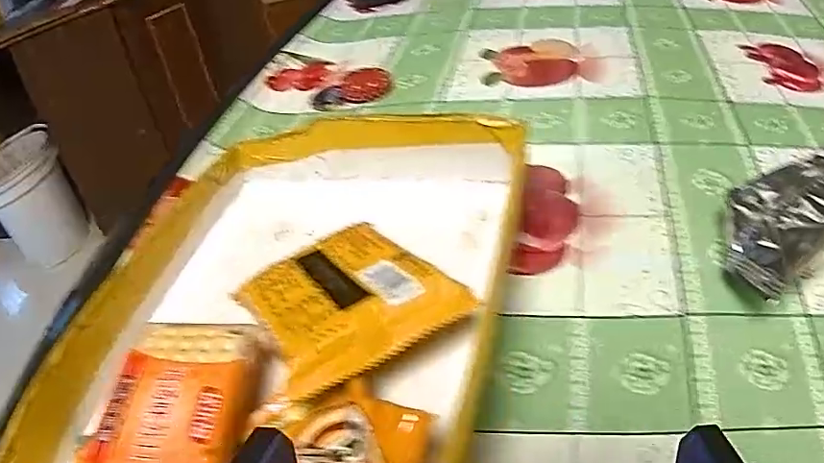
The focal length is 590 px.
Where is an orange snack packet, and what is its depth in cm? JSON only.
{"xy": [340, 306], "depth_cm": 22.5}
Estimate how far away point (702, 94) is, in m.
0.382
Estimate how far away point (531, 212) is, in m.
0.308
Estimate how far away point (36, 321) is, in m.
1.386
